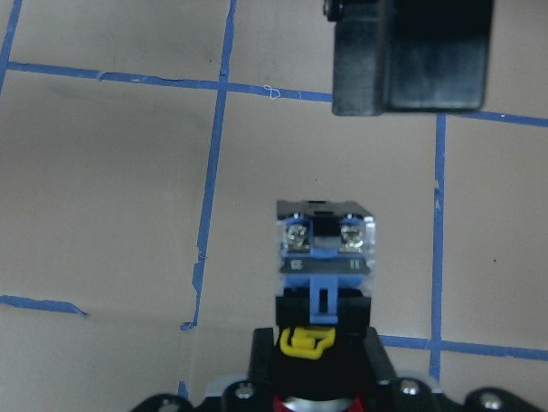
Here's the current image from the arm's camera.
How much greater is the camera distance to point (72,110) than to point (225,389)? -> Roughly 33.1 cm
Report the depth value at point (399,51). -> Roughly 8.6 cm
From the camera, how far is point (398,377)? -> Roughly 12.0 cm
